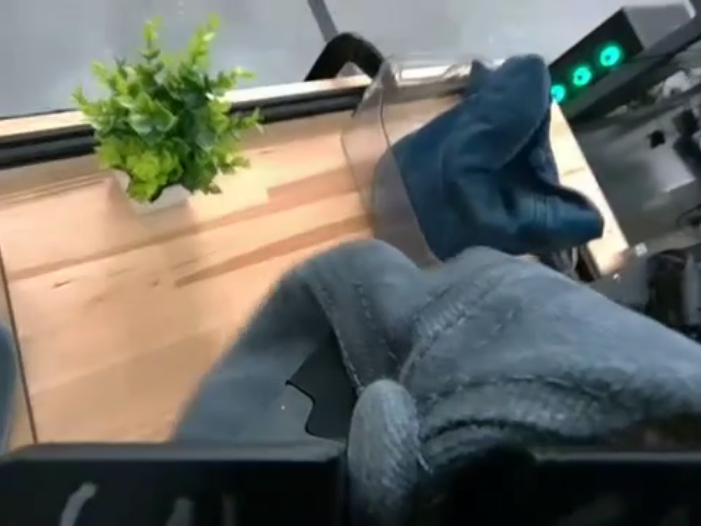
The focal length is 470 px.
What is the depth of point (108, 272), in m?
0.402
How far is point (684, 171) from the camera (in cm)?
229.1
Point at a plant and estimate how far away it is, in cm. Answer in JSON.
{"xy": [164, 108], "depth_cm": 30.4}
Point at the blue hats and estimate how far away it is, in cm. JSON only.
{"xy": [484, 161], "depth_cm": 43.8}
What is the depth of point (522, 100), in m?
0.420
